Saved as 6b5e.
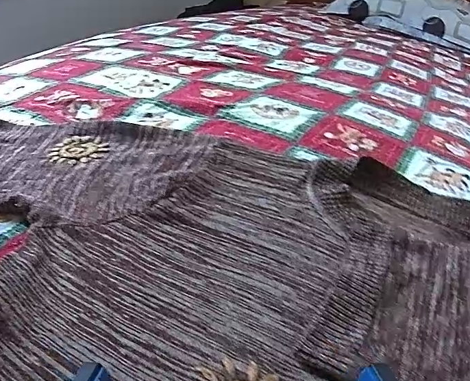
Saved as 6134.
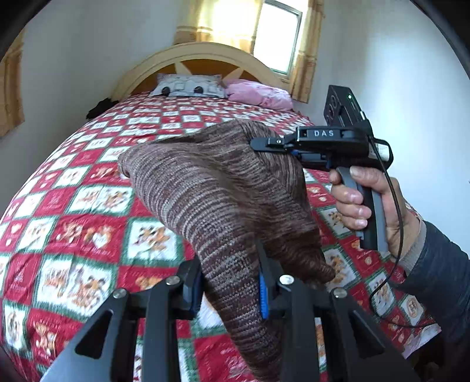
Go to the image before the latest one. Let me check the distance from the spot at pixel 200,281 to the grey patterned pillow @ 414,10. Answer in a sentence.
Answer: The vector from the spot at pixel 200,281 to the grey patterned pillow @ 414,10 has a length of 136 cm.
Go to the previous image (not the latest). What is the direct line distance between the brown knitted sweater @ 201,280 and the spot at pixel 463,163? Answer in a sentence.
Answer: Measured in 3D, the distance from the brown knitted sweater @ 201,280 to the spot at pixel 463,163 is 33 cm.
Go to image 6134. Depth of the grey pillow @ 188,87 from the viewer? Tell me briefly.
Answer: The depth of the grey pillow @ 188,87 is 121 cm.
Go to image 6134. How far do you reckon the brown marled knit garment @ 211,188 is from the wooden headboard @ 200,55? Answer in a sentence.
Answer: The distance from the brown marled knit garment @ 211,188 to the wooden headboard @ 200,55 is 176 cm.
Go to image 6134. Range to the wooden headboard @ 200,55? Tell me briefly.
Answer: The depth of the wooden headboard @ 200,55 is 124 cm.
